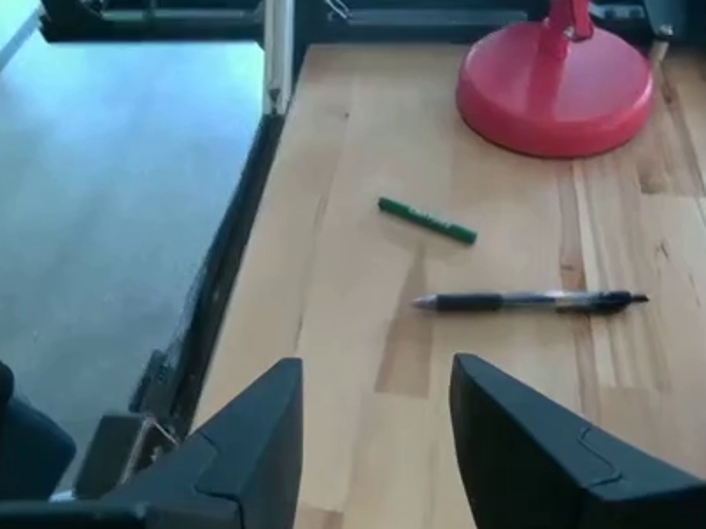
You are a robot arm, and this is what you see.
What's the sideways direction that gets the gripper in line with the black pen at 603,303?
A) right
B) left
A
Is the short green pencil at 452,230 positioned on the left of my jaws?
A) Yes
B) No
B
